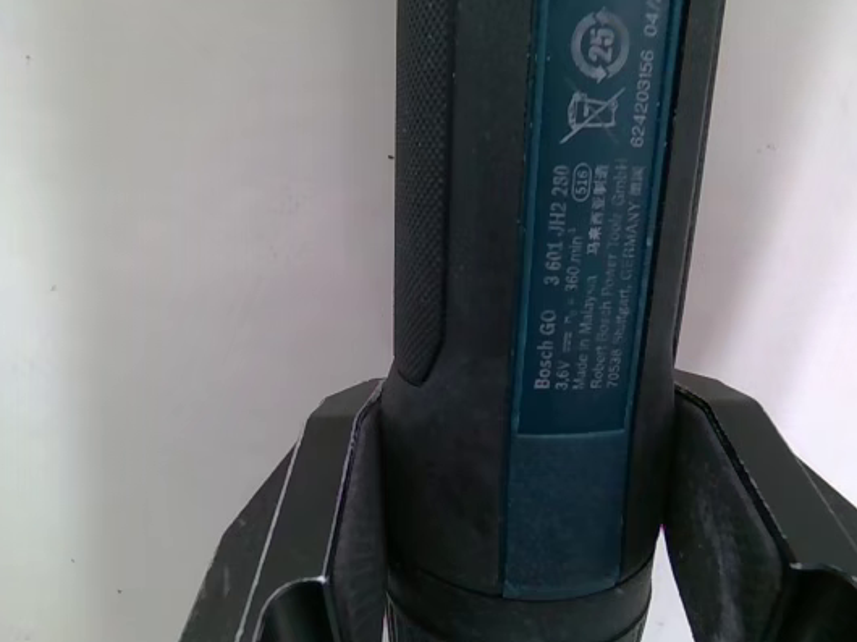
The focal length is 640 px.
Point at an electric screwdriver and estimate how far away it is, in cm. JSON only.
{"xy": [553, 88], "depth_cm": 5.9}
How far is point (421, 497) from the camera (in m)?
0.08
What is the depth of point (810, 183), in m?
0.10
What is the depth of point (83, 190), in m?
0.10
